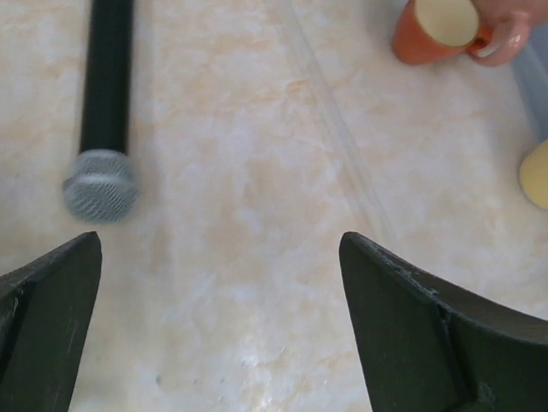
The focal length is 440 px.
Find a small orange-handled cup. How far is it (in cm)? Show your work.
Pixel: (440, 31)
Opposite edges: (395, 31), (477, 10)
Span in the image = sqrt((477 - 395)**2 + (31 - 10)**2) = 85 px
Physical span ~ 7.1 cm
Distance from the camera = focal length * physical span / span in the image = 440 * 7.1 / 85 = 36.8 cm
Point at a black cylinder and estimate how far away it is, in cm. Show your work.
Pixel: (105, 74)
Opposite edges: (88, 45), (130, 48)
Span in the image = sqrt((130 - 88)**2 + (48 - 45)**2) = 42 px
Physical span ~ 3.1 cm
Distance from the camera = focal length * physical span / span in the image = 440 * 3.1 / 42 = 32.5 cm
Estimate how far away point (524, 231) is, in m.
0.392
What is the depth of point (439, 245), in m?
0.372
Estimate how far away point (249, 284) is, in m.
0.332
